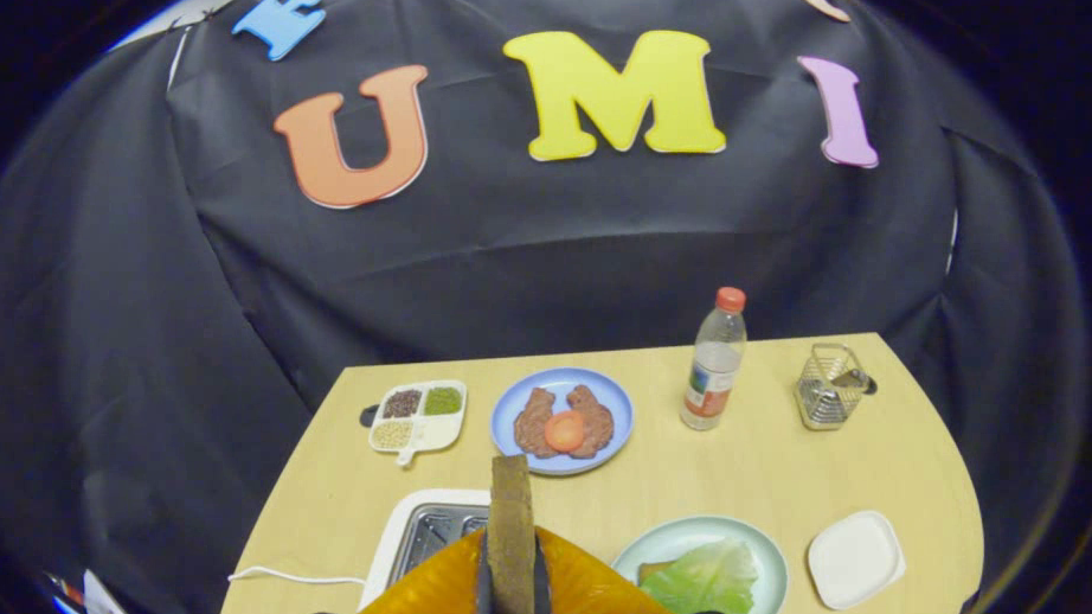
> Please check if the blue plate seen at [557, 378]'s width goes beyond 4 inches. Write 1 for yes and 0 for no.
1
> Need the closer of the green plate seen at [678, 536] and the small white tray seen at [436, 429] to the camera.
green plate
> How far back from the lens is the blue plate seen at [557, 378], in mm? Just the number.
617
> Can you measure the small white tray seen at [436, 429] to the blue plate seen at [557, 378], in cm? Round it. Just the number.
21
